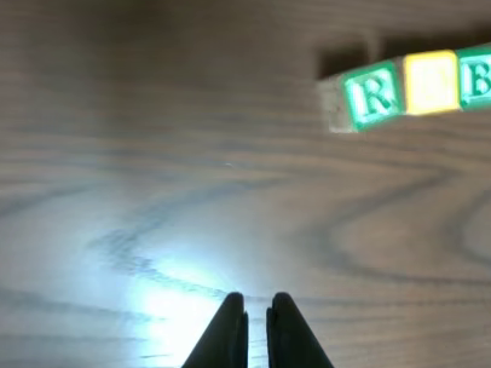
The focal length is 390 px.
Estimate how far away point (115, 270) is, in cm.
20.6
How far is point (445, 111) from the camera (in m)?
0.244
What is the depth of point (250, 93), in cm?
21.1
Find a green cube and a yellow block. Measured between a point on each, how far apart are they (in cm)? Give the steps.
Green cube: pixel (478, 59), depth ~ 20.9 cm
Yellow block: pixel (429, 67), depth ~ 20.2 cm
Difference across the image ~ 3.0 cm
Depth difference = 20.9 - 20.2 = 0.7 cm
Total distance = sqrt(difference across the image**2 + depth difference**2) = sqrt(3.0**2 + 0.7**2) = 3.1 cm
